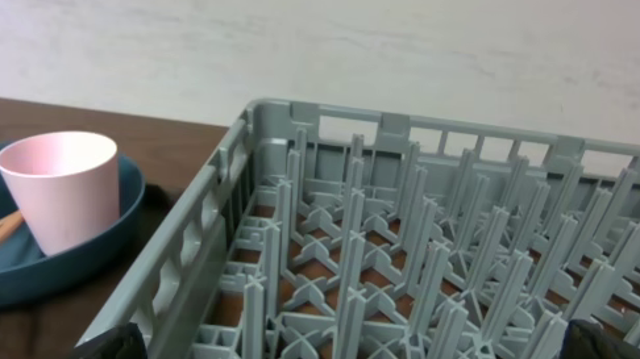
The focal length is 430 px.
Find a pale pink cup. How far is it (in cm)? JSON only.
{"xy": [65, 196], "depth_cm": 28.9}
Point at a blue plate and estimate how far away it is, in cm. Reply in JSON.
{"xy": [21, 275], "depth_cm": 26.4}
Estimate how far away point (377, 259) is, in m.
0.374
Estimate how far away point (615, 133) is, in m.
0.572
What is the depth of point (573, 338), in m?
0.088
